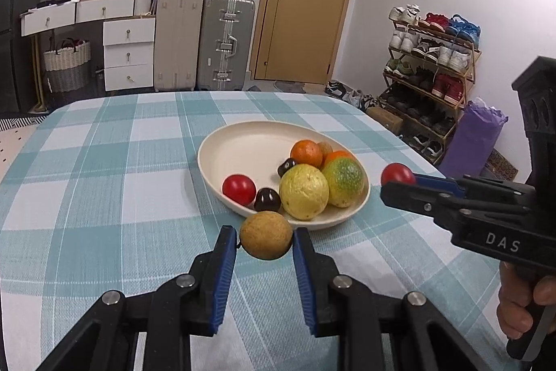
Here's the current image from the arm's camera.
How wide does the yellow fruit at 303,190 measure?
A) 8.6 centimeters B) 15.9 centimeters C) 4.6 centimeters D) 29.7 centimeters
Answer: C
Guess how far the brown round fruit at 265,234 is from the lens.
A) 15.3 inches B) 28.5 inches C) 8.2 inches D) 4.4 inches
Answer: D
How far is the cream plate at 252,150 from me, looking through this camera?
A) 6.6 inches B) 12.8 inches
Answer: B
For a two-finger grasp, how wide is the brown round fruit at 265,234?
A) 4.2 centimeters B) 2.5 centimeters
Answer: B
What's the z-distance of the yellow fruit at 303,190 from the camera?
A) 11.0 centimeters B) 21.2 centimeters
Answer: B
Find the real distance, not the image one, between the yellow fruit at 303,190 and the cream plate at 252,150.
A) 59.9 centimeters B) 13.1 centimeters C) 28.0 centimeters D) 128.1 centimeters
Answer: B
